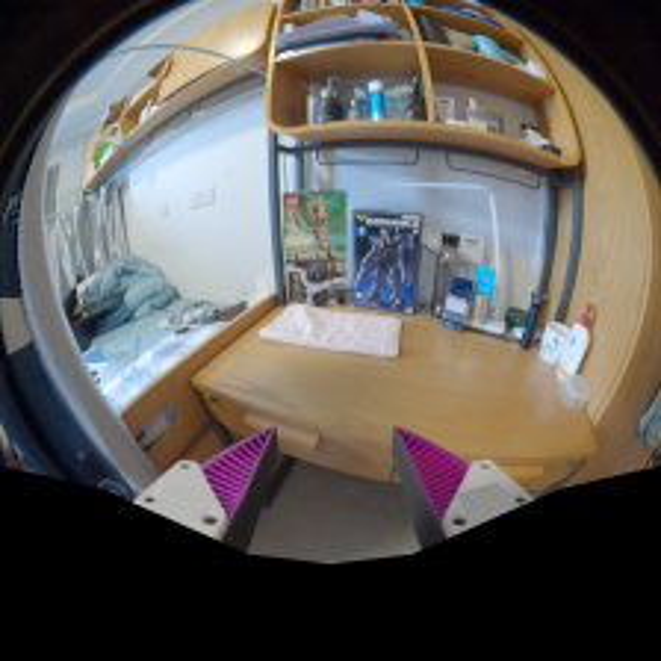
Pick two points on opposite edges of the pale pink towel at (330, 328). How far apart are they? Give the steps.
Physical size ≈ 35.4 cm
Opposite edges: (271, 321), (400, 338)
Size in pixels = √((400 − 271)² + (338 − 321)²) = 130 px
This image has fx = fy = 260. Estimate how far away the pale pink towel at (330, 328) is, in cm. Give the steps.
Depth = focal length × physical size / size in pixels = 260 × 35.4 / 130 = 70.8 cm
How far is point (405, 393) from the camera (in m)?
0.474
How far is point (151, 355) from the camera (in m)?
0.663
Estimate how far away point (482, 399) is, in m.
0.437
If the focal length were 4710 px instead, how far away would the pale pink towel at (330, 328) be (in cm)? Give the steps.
Depth = focal length × physical size / size in pixels = 4710 × 35.4 / 130 = 1282.6 cm
